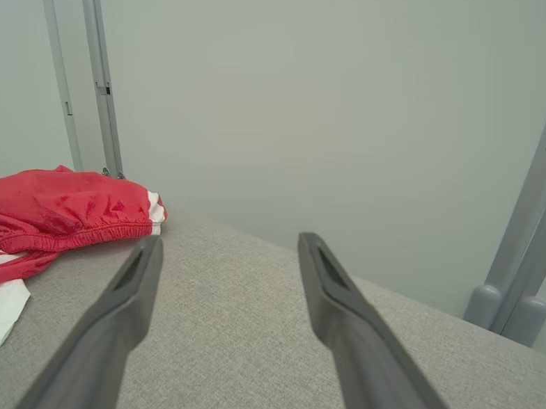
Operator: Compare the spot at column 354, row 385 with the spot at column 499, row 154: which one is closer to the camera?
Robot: the spot at column 354, row 385
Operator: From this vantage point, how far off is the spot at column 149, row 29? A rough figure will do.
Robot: 72 centimeters
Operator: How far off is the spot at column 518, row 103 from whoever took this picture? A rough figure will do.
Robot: 49 centimeters
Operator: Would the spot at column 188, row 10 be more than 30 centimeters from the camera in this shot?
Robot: yes
